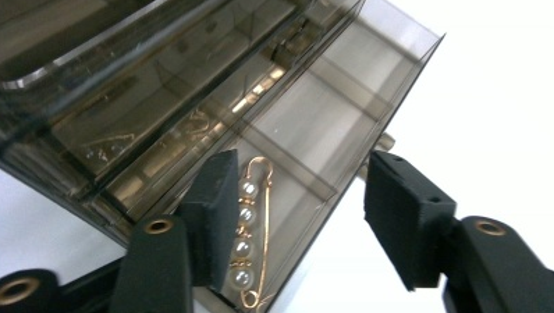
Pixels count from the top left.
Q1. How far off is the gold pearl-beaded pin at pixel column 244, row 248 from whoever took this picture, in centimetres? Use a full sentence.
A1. Along the camera's viewing axis, the gold pearl-beaded pin at pixel column 244, row 248 is 15.6 centimetres out.

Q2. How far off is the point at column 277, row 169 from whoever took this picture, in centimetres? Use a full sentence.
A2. Along the camera's viewing axis, the point at column 277, row 169 is 17.8 centimetres out.

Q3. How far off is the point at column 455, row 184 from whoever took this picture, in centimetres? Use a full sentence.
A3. Along the camera's viewing axis, the point at column 455, row 184 is 19.9 centimetres out.

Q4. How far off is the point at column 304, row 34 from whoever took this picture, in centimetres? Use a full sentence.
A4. Along the camera's viewing axis, the point at column 304, row 34 is 15.2 centimetres out.

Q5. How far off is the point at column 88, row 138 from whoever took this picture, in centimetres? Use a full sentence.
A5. Along the camera's viewing axis, the point at column 88, row 138 is 7.4 centimetres out.

